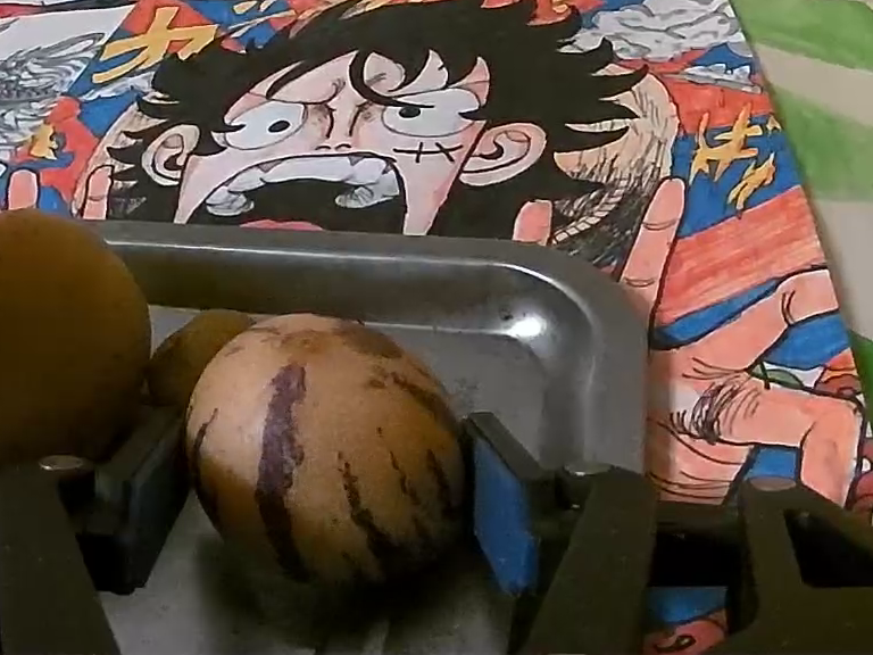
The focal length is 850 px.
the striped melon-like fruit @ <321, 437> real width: 4.1 cm
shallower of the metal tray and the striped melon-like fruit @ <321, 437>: the striped melon-like fruit
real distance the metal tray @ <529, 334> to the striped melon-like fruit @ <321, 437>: 8.7 cm
